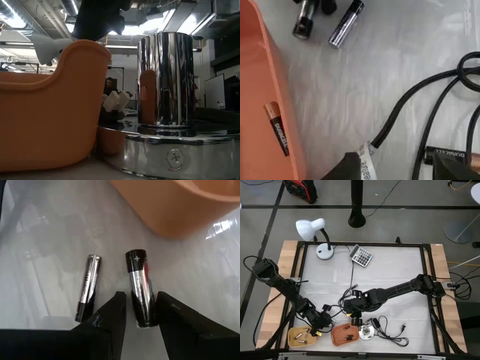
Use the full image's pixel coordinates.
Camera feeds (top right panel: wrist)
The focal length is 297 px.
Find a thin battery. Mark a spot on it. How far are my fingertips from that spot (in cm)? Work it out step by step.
Where the fingertips would meet: pixel (403, 168), depth ≈ 10.9 cm
Thin battery: pixel (344, 22), depth ≈ 24.2 cm
Forward = object depth − fingertip depth = 24.2 − 10.9 = 13.3 cm
Right of the fingertips ≈ -3.6 cm
Down from the fingertips ≈ -9.7 cm
Distance = √(forward² + right² + down²) = √(13.3² + (-3.6)² + (-9.7)²) = 16.9 cm
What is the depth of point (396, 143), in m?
0.24
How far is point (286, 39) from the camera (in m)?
0.25
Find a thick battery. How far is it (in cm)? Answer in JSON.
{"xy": [305, 9], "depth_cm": 24.4}
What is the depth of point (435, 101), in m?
0.24
